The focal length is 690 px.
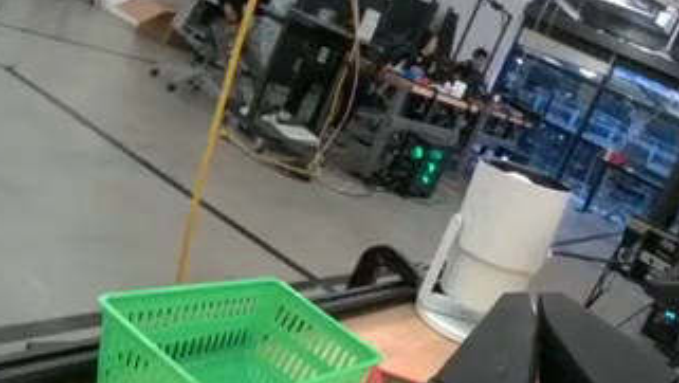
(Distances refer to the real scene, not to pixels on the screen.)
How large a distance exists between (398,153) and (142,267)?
2.342m

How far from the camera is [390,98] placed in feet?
15.015

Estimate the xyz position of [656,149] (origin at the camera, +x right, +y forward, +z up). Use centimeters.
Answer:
(206.1, 418.2, 27.8)

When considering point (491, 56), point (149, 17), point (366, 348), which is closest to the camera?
point (366, 348)

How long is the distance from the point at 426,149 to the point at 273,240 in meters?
1.644

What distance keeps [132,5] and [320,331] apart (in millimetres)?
5712

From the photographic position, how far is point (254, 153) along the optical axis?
14.097 ft

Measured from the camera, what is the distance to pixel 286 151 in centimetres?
440.9

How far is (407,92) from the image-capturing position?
4.511 meters

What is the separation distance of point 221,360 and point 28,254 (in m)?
1.959

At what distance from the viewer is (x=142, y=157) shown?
3467mm

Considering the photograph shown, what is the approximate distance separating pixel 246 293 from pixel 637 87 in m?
4.326

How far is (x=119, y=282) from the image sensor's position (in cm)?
230.3

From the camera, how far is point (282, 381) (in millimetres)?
496

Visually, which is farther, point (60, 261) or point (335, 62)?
point (335, 62)

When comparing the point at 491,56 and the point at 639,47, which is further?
the point at 491,56

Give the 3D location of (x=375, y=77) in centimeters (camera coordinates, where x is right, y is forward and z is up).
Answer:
(25.1, 451.0, 74.5)

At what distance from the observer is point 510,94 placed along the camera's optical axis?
4701mm

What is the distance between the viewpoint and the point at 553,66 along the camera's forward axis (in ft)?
14.800

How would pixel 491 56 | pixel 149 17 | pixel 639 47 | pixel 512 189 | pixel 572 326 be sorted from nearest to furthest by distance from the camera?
pixel 572 326 < pixel 512 189 < pixel 639 47 < pixel 491 56 < pixel 149 17

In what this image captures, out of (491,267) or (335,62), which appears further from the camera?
(335,62)

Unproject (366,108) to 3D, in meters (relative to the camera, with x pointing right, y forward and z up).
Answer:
(0.202, 4.648, 0.553)

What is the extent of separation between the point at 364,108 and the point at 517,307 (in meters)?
4.590
